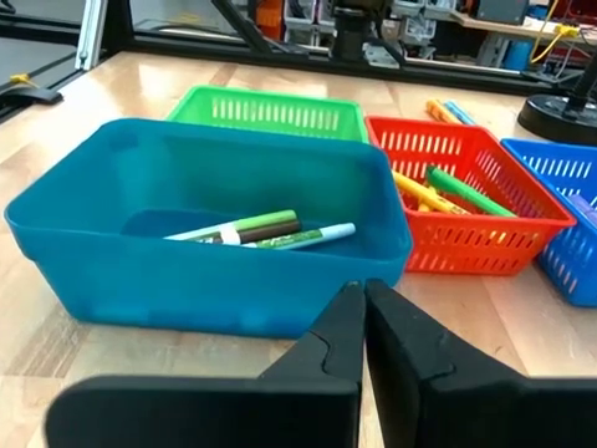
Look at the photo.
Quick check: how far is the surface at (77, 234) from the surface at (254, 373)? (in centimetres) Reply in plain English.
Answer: Straight line: 10.2 cm.
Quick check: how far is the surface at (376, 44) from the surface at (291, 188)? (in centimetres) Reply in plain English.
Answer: Straight line: 47.0 cm.
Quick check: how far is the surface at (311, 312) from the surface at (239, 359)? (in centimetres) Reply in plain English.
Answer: Straight line: 4.4 cm.
